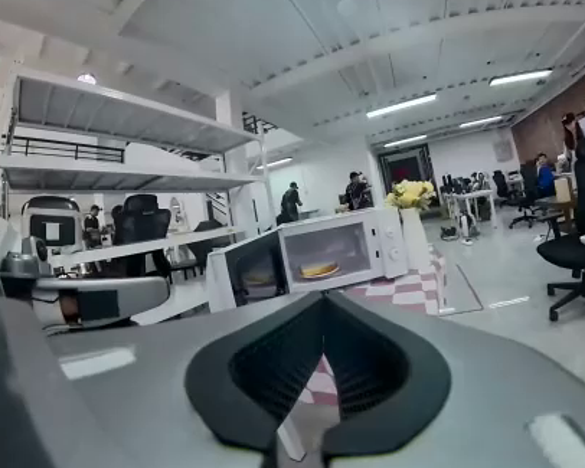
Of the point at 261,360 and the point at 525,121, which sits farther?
the point at 525,121

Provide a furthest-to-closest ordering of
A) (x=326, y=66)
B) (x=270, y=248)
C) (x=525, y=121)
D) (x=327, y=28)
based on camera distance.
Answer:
(x=525, y=121)
(x=326, y=66)
(x=327, y=28)
(x=270, y=248)

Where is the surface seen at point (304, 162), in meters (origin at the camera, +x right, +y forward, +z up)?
(0.257, 4.821, 1.649)

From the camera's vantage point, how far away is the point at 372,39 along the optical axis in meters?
1.731

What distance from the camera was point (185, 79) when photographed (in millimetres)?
1956

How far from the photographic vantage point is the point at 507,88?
244.0 cm

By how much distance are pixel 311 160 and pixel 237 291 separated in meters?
4.709

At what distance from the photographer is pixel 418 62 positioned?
214.8cm

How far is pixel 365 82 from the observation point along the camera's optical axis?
2.728 metres

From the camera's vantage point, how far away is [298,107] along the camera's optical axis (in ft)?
11.274

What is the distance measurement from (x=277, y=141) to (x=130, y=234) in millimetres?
3831

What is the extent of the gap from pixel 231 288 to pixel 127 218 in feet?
5.544

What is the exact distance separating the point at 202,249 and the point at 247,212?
1.995 ft

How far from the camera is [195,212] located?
14.734 ft

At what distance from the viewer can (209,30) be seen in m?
1.531

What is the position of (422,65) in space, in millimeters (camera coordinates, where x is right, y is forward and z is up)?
(1871, 2204, 2424)

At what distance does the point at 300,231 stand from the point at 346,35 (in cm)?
242.0

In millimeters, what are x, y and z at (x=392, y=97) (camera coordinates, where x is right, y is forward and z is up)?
(1830, 3237, 2516)

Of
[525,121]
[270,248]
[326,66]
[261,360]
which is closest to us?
[261,360]

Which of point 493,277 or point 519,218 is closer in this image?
point 493,277

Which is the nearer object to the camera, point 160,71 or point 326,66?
point 160,71

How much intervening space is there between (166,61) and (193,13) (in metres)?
0.582

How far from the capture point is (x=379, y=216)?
0.684 meters
